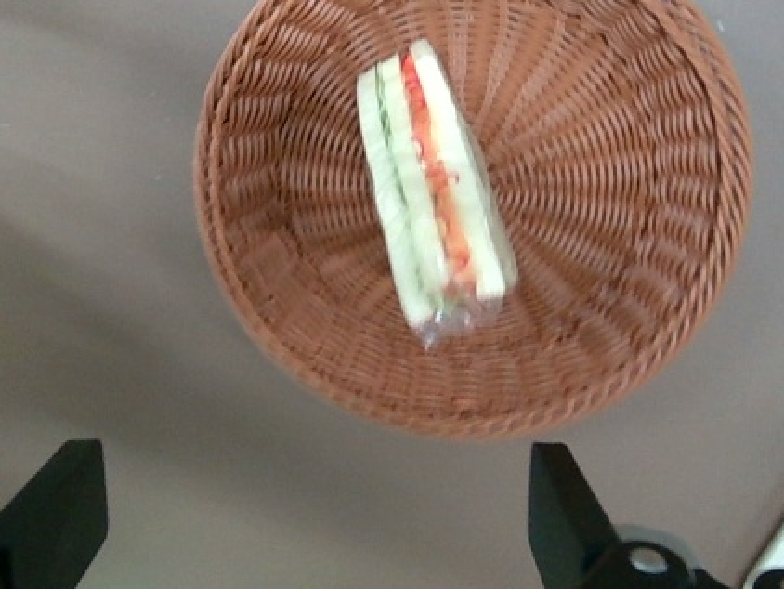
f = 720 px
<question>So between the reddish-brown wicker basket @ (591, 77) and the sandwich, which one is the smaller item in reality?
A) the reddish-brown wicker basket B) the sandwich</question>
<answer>B)</answer>
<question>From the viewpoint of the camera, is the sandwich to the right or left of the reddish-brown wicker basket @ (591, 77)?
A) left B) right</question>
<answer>A)</answer>
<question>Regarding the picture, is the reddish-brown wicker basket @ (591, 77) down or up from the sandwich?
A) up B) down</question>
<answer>A)</answer>
